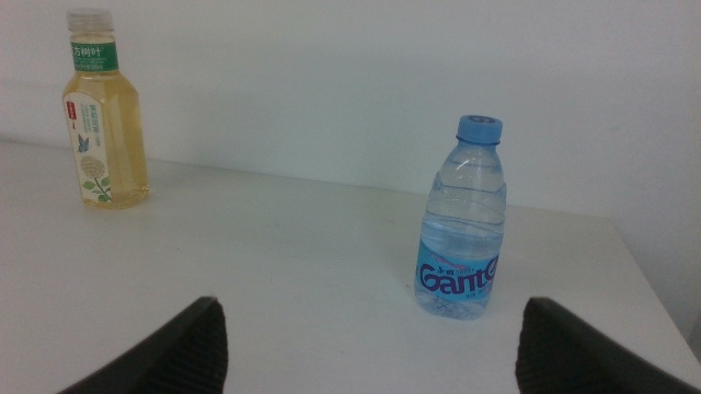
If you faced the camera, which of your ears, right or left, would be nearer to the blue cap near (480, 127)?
left
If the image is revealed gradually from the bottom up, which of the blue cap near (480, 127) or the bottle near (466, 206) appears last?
the blue cap
